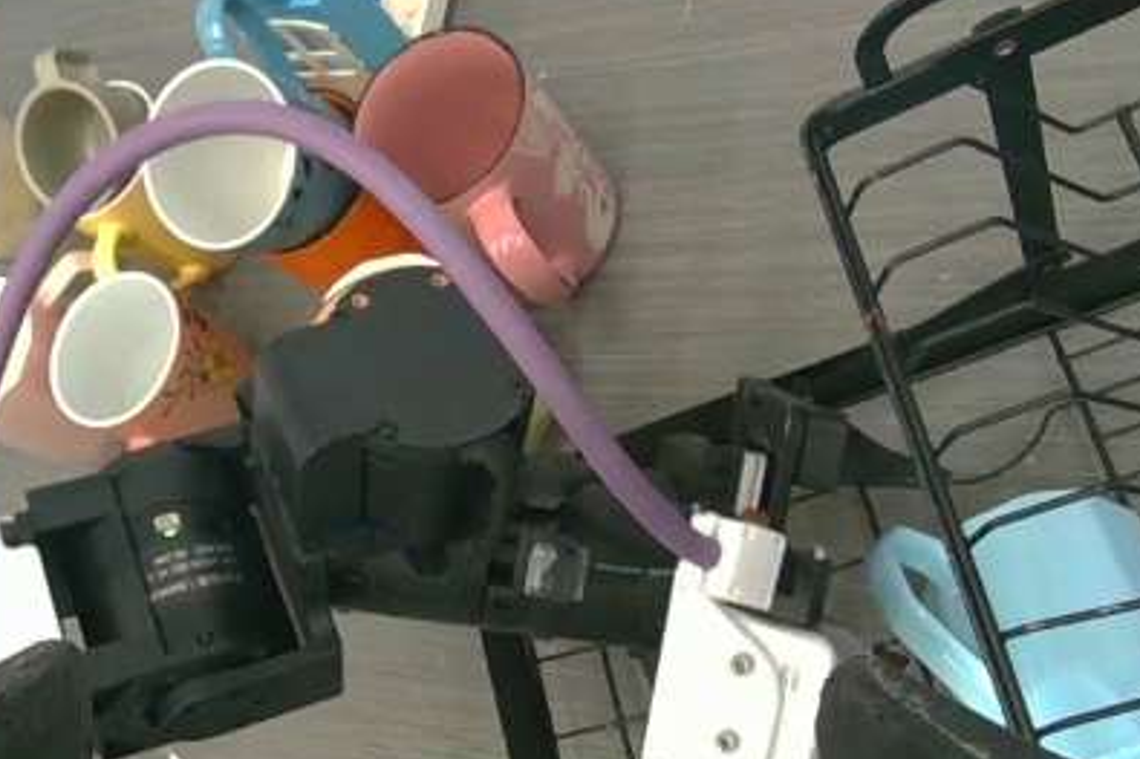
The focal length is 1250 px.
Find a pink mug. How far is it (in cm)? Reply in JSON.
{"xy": [460, 119], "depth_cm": 53.6}
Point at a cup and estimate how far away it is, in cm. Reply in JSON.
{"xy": [145, 365], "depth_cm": 61.7}
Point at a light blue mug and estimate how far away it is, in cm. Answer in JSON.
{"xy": [1063, 561], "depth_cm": 41.3}
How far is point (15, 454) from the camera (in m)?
0.777
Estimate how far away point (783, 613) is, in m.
0.300
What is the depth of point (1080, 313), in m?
0.488
